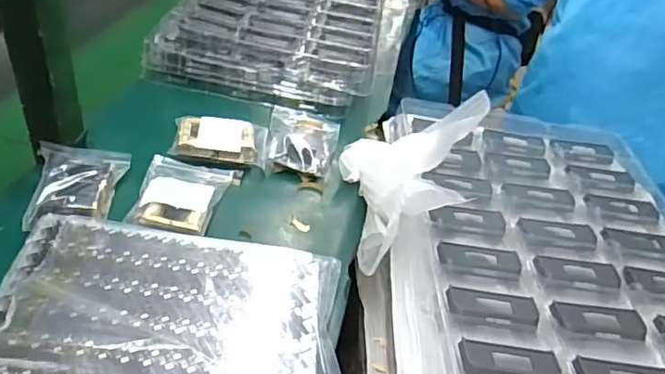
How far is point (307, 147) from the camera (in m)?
0.66
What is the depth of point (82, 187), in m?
0.52
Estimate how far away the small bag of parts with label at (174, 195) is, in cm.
56.1
